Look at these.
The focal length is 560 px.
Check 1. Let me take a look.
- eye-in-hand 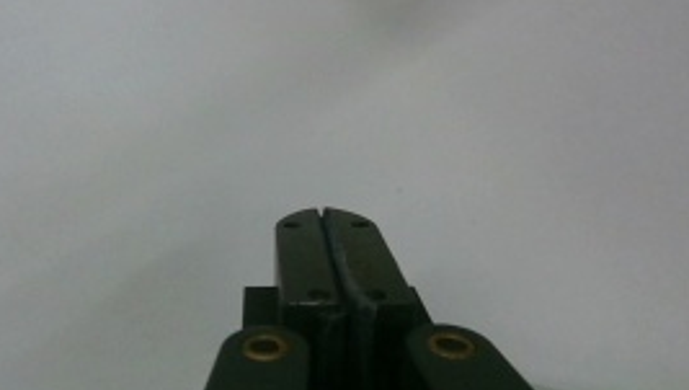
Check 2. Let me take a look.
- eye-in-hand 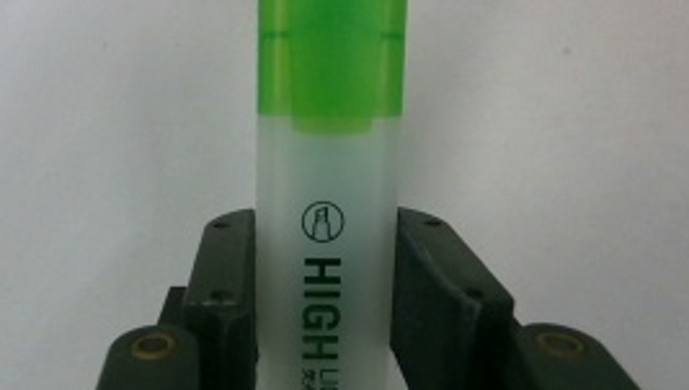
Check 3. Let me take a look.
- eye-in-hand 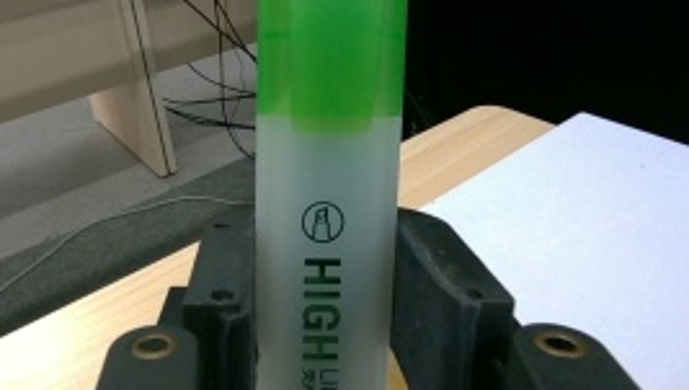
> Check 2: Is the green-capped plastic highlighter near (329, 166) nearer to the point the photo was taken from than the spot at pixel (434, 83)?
Yes.
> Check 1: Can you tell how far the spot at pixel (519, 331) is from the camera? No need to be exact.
0.15 m.
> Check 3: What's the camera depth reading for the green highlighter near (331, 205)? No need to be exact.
0.09 m.
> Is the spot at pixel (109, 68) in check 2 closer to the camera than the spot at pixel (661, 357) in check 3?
Yes.
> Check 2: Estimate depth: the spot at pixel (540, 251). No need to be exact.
0.15 m.
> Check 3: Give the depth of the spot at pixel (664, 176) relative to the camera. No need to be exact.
0.44 m.
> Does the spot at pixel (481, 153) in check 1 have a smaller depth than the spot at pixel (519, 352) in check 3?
No.
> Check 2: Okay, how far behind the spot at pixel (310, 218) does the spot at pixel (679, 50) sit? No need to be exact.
0.08 m.
